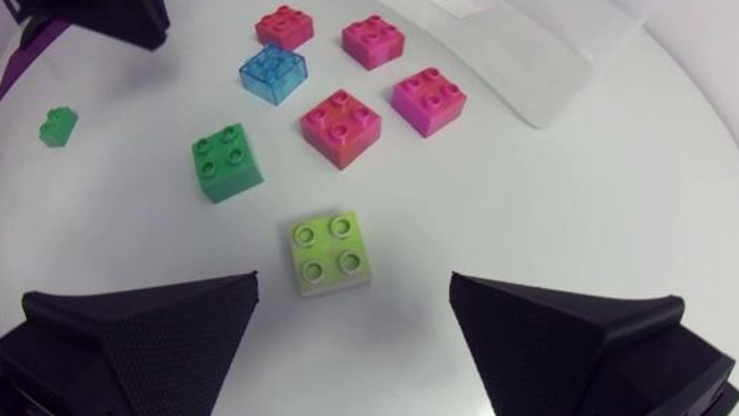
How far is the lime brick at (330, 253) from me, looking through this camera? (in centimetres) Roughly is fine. Roughly 13 centimetres
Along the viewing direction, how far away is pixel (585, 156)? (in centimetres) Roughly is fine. Roughly 18 centimetres
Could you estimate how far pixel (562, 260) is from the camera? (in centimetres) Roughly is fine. Roughly 16 centimetres
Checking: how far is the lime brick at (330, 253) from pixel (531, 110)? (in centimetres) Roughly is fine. Roughly 17 centimetres
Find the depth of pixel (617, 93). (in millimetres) Roughly 217 millimetres
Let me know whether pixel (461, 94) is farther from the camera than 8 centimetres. Yep
